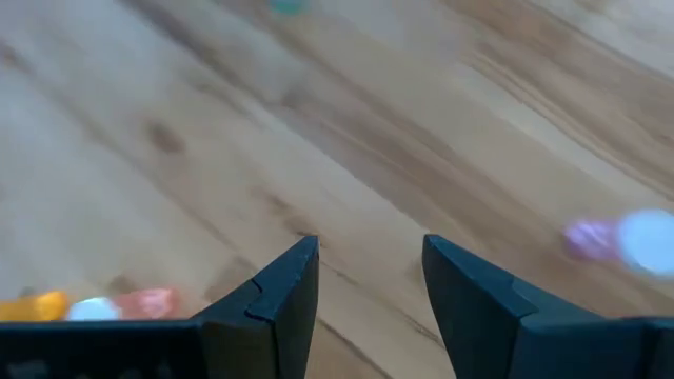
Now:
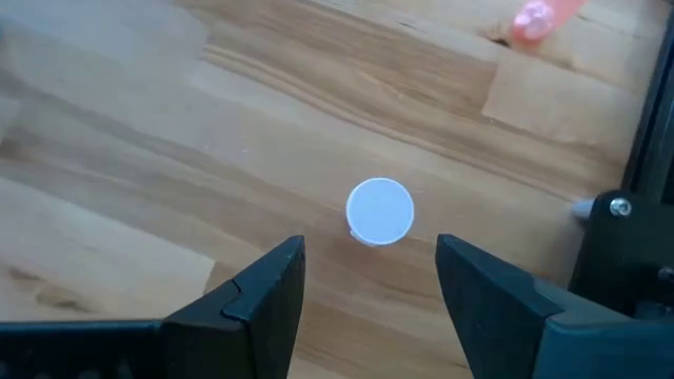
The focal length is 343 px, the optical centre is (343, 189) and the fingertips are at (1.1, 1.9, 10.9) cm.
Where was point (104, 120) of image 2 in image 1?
[369, 95]
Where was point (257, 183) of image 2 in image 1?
[488, 183]
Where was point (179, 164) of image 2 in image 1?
[425, 149]
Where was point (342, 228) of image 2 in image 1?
[554, 243]
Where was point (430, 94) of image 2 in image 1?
out of view
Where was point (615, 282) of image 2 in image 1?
out of view
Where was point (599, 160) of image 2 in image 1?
out of view
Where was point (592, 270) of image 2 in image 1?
out of view
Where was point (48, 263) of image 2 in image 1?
[298, 198]
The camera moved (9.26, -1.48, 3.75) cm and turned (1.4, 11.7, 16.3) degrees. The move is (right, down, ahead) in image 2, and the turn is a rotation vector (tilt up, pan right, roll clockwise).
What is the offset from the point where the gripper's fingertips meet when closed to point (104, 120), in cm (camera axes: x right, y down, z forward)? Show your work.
Same point in image 1: (369, 95)
Lens distortion: small
Corrected for the turn = (369, 95) rotated by (-1.4, -11.7, -16.3) degrees = (273, 109)
Disparity in x = 273 - 104 = 169 px
Pixels from centre = 273 - 343 = -70 px
Depth = (focal length * move right - pixels from centre * move ahead) / disparity = (343 * 9.26 - (-70) * 3.75) / 169 = (3176.18 - (-262.5)) / 169 = 3438.68 / 169 = 20.3 cm
Right of the camera ≈ -14.3 cm
Down from the camera ≈ -4.2 cm
From the fingertips = (right, down, depth) - fingertips = (-14.3, -4.2, 20.3) - (1.1, 1.9, 10.9) = (-15.4, -6.1, 9.4) cm
Between the fingers? no
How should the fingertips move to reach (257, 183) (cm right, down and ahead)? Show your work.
Same point in image 1: (488, 183)
Lens distortion: small
Corrected for the turn = (488, 183) rotated by (-1.4, -11.7, -16.3) degrees = (406, 163)
Disparity in x = 406 - 257 = 149 px
Pixels from centre = 406 - 343 = 63 px
Depth = (focal length * move right - pixels from centre * move ahead) / disparity = (343 * 9.26 - 63 * 3.75) / 149 = (3176.18 - 236.25) / 149 = 2939.93 / 149 = 19.7 cm
Right of the camera = (x - centre x) * depth / focal length = (257 - 343) * 19.7 / 343 = -4.9 cm
Down from the camera = (y - centre y) * depth / focal length = (183 - 189) * 19.7 / 343 = -0.3 cm
From the fingertips = (right, down, depth) - fingertips = (-4.9, -0.3, 19.7) - (1.1, 1.9, 10.9) = (-6.0, -2.2, 8.8) cm
Between the fingers? no
